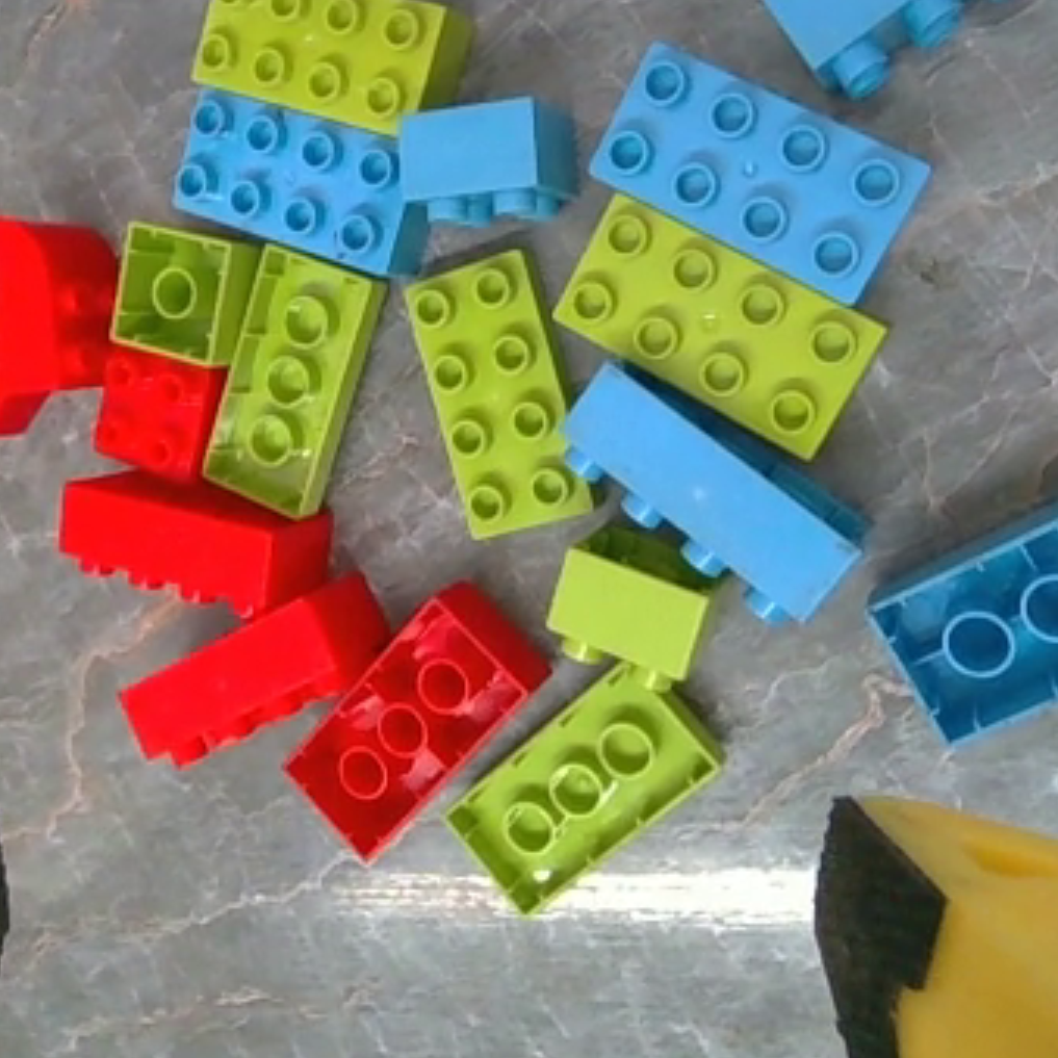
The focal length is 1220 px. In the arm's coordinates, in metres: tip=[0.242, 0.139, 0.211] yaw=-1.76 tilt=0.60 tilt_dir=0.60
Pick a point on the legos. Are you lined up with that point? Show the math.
Legos: pixel (491, 388)
Where the gripper would land if lowered straight down: (777, 534)
Error right in the image ≈ -0.069 m
Error up in the image ≈ 0.027 m
Image right, in the arm's axes = (cos(yaw), sin(yaw)) = (cos(-1.76), sin(-1.76)) = (-0.188, -0.982)
Image up, in the arm's axes = (-sin(yaw), cos(yaw)) = (0.982, -0.188)
Move = error right × image right + error up × image up = -0.069 × (-0.188, -0.982) + 0.027 × (0.982, -0.188) = (0.039, 0.063) m
New position = tip + move = (0.242, 0.139) + (0.039, 0.063) = (0.281, 0.202) m
Length of the move = √(0.039² + 0.063²) = 0.074 m
Lined up (within 0.02 m)? 0.074 ≥ 0.02, so no
